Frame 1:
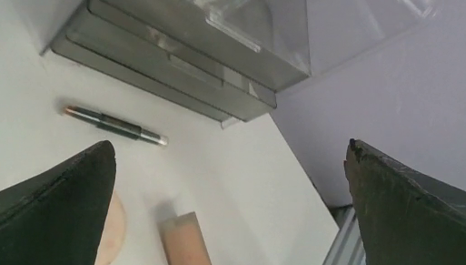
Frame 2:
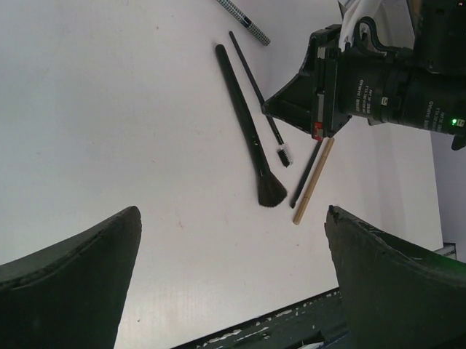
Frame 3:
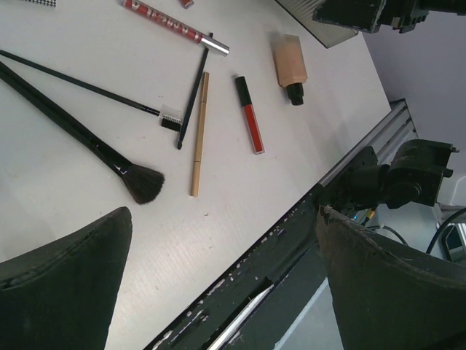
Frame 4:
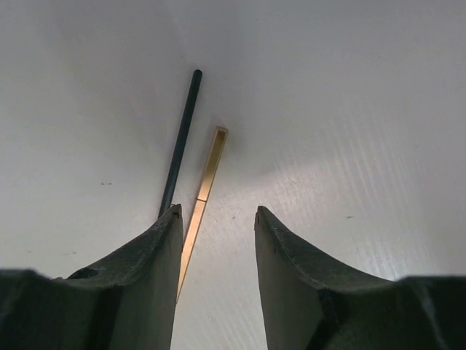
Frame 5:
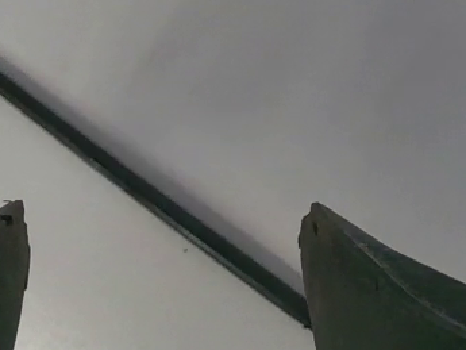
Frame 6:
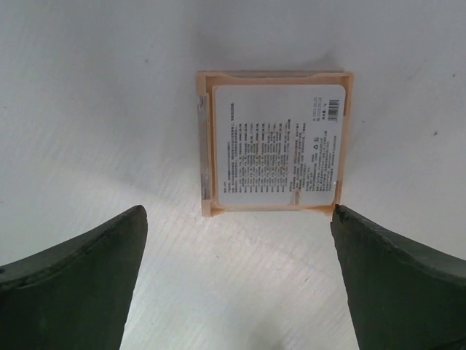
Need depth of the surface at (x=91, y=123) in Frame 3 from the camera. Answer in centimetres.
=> approximately 29.8 cm
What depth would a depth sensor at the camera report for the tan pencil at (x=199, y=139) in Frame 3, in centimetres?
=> approximately 36.5 cm
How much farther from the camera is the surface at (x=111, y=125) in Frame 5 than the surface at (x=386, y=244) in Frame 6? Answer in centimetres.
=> 7.9 cm
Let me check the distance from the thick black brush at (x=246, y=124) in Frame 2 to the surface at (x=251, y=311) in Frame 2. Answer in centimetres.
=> approximately 20.6 cm
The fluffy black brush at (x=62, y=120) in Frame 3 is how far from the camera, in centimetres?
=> approximately 27.5 cm
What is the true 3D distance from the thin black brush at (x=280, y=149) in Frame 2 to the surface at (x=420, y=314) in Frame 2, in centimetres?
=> approximately 33.1 cm
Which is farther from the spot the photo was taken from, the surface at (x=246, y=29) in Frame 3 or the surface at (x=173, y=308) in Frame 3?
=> the surface at (x=246, y=29) in Frame 3
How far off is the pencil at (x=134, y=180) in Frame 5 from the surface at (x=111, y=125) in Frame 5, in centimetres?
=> approximately 1.8 cm
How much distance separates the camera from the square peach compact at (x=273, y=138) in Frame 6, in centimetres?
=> approximately 15.7 cm
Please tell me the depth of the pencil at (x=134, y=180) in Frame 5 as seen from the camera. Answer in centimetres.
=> approximately 17.7 cm
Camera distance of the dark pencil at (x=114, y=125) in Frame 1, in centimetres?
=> approximately 41.0 cm
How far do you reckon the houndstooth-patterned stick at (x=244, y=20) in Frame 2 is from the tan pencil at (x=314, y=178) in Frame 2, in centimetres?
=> approximately 22.1 cm
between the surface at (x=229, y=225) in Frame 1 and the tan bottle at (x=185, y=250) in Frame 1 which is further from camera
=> the surface at (x=229, y=225) in Frame 1
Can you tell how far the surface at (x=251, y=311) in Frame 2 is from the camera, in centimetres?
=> approximately 33.9 cm
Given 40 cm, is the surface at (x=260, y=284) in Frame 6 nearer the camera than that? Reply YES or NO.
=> YES
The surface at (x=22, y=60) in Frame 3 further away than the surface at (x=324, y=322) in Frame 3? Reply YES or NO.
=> NO
